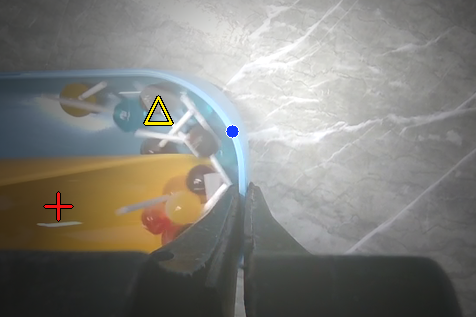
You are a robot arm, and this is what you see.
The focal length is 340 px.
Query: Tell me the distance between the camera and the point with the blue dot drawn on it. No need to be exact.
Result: About 14 cm.
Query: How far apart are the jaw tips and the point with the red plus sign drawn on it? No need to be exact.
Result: About 10 cm.
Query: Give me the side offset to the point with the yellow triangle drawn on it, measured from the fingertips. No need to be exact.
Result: 4 cm left.
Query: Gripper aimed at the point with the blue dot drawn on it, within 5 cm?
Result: Yes.
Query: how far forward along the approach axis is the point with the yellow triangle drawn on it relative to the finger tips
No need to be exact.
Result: About 3 cm.
